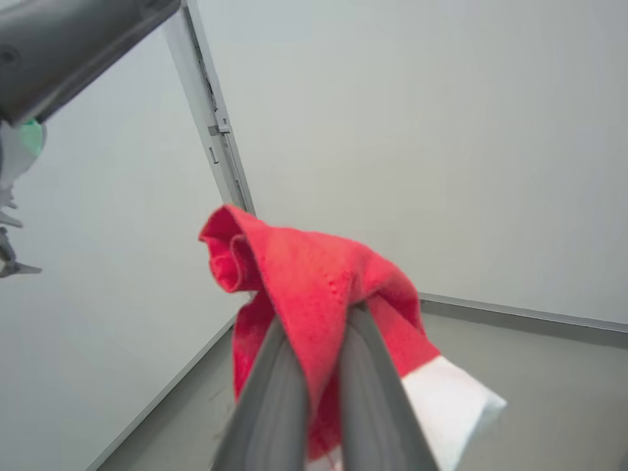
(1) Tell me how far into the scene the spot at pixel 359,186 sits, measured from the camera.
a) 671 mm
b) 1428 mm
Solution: a
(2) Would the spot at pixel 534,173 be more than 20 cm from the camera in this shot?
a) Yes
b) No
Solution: a
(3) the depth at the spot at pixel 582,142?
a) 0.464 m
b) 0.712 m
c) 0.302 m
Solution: a
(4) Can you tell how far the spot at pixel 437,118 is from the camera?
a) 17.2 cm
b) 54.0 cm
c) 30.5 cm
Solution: b
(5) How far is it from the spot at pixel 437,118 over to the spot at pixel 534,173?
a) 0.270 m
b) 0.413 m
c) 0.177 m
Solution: c
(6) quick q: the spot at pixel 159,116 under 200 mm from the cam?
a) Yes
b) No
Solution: b
